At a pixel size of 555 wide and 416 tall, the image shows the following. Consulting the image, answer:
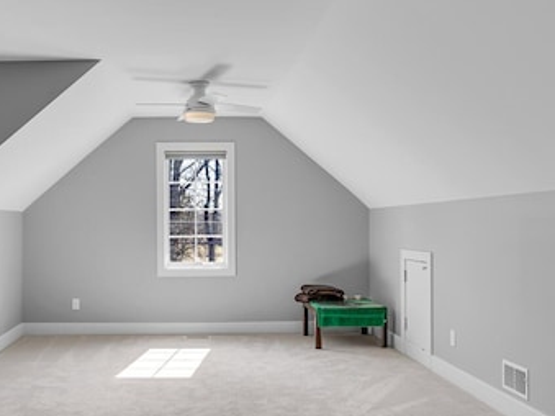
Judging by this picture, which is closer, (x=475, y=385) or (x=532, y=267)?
(x=532, y=267)

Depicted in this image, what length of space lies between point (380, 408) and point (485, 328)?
878 millimetres

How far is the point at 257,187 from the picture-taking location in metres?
6.73

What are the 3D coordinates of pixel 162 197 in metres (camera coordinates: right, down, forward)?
(-1.25, -0.12, 6.62)

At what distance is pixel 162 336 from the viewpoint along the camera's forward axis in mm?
6357

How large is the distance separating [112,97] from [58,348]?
2462 mm

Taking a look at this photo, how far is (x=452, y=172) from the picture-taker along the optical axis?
4262mm

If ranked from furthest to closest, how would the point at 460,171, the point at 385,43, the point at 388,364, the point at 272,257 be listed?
the point at 272,257 > the point at 388,364 > the point at 460,171 > the point at 385,43

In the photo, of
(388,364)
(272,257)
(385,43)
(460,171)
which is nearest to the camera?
(385,43)

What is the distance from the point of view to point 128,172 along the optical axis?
21.5 ft

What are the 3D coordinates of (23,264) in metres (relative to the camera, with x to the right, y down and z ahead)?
(-2.73, 0.61, 6.35)

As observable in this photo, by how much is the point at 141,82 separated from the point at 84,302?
2.71 metres

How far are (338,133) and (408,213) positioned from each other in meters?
1.02

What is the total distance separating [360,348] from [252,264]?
147 cm

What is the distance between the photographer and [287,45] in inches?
159

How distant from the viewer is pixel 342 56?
3910 mm

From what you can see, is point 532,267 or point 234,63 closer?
point 532,267

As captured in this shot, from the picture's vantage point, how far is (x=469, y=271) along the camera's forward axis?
449cm

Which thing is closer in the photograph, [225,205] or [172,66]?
[172,66]

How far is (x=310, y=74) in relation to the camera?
4.55 metres

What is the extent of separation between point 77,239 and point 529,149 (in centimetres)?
468

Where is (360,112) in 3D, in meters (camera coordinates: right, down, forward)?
(0.58, -0.68, 4.51)

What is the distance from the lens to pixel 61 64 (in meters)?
4.25
